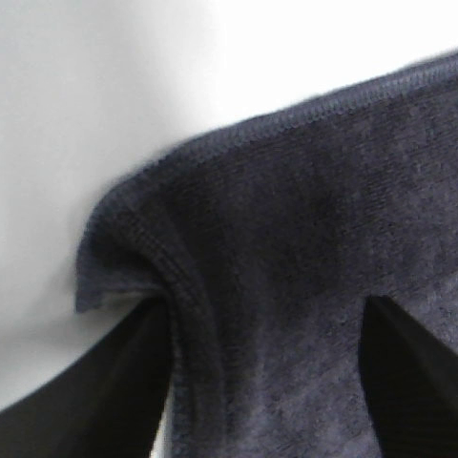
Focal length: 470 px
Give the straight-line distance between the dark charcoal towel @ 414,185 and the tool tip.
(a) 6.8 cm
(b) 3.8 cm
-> a
